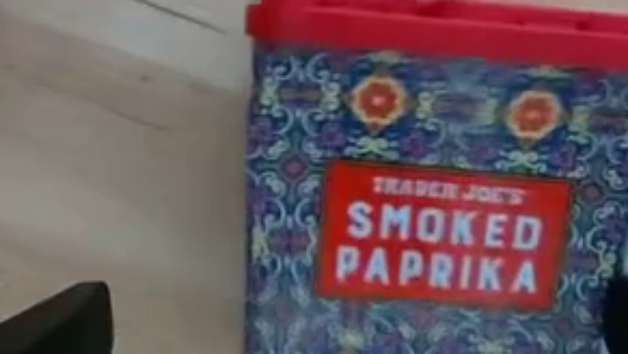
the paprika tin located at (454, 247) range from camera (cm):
10.6
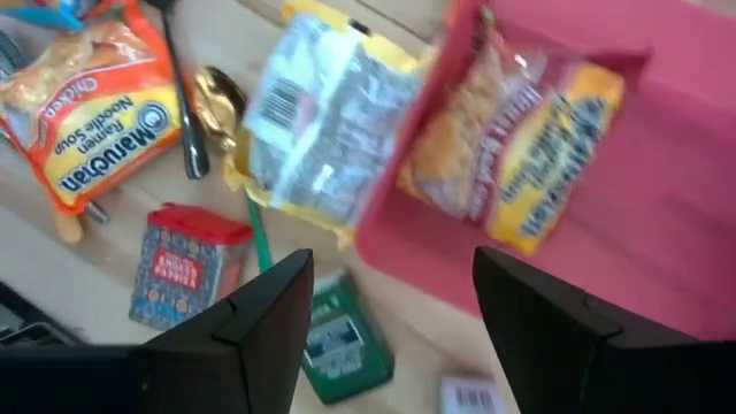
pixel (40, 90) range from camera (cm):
26.9
